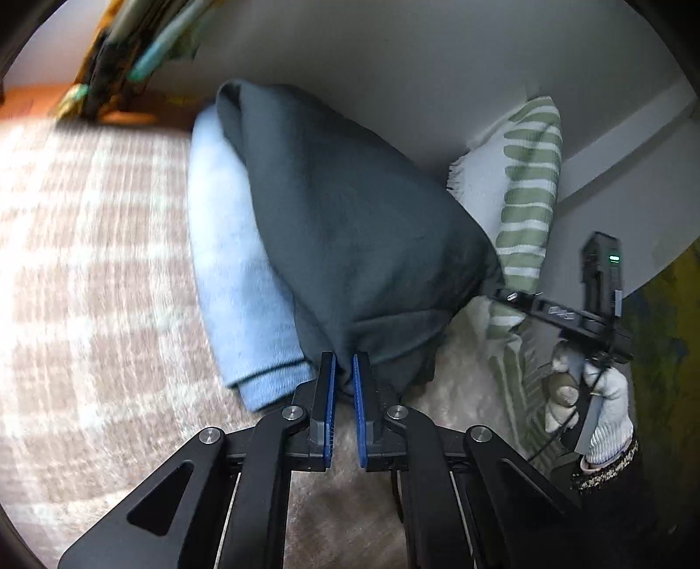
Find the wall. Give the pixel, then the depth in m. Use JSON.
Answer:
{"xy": [394, 66], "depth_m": 0.237}

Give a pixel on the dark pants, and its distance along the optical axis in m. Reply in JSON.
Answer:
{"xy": [350, 245], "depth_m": 0.131}

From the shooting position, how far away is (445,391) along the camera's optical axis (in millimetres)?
259

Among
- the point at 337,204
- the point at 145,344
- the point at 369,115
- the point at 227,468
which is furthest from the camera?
the point at 369,115

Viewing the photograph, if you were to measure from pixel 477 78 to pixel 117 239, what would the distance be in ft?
1.530

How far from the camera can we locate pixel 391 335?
128mm

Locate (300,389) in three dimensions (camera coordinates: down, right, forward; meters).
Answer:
(0.035, -0.016, 0.092)

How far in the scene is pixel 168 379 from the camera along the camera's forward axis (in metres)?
0.098

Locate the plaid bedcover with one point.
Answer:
(88,307)

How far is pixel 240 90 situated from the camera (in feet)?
0.436

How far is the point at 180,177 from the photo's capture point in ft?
0.485

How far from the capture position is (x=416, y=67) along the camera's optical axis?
244 millimetres

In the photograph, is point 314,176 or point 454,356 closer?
point 314,176

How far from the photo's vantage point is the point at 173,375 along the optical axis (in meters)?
0.101

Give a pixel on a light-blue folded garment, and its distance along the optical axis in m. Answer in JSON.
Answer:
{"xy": [236, 280], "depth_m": 0.119}

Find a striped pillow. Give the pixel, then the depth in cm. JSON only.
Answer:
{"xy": [525, 197], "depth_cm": 38.8}

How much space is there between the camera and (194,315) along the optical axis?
122 mm

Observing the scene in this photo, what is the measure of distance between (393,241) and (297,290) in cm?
6.2

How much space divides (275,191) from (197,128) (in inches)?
4.76

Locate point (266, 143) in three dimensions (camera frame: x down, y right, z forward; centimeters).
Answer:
(-8.2, -4.4, 13.0)

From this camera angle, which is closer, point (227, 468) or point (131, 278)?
point (227, 468)

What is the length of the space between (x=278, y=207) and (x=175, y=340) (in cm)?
8.2
